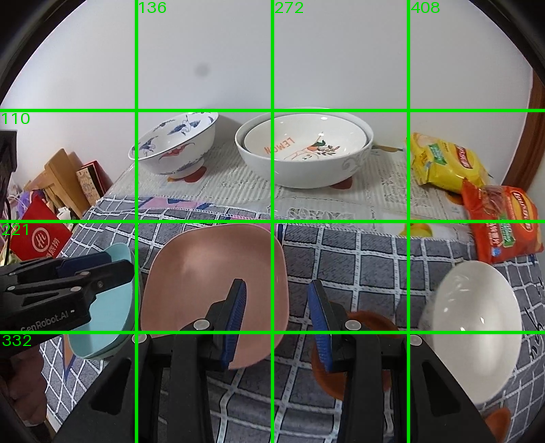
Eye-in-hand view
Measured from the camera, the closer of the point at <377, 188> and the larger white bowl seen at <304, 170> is the larger white bowl seen at <304, 170>.
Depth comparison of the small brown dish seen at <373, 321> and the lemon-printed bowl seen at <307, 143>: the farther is the lemon-printed bowl.
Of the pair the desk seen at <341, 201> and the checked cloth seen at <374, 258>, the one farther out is the desk.
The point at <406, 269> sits 18.5 cm from the camera.
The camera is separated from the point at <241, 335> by 16.7 cm.
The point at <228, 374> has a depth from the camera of 14.6 cm.
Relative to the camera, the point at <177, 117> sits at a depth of 36.4 cm.
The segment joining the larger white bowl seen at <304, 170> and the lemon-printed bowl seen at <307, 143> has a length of 14.8 cm.
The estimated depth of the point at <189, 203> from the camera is 27.6 cm.
